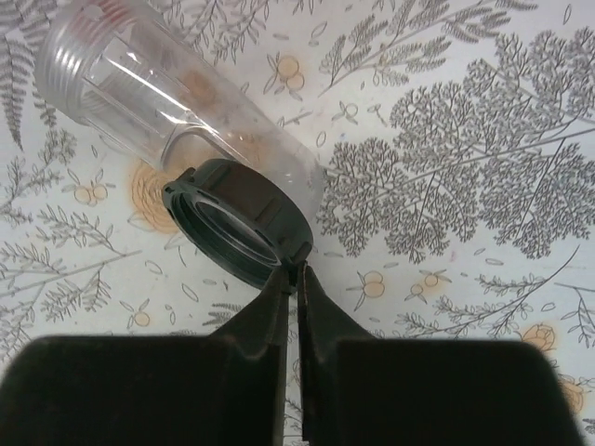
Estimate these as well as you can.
| spatial distance the surface at (153, 188) to the surface at (141, 77) (m) | 0.06 |
| spatial distance the surface at (429, 250) to the surface at (517, 83) (m) | 0.09 |
| spatial distance the surface at (567, 200) to the surface at (338, 299) (m) | 0.12 |
| more distant: the surface at (141, 77) or the surface at (338, 299) | surface at (338, 299) |
| camera range to the surface at (517, 83) (m) | 0.17 |
| the surface at (153, 188) z-depth (m) | 0.19 |
| the surface at (567, 200) observed depth (m) | 0.18 |
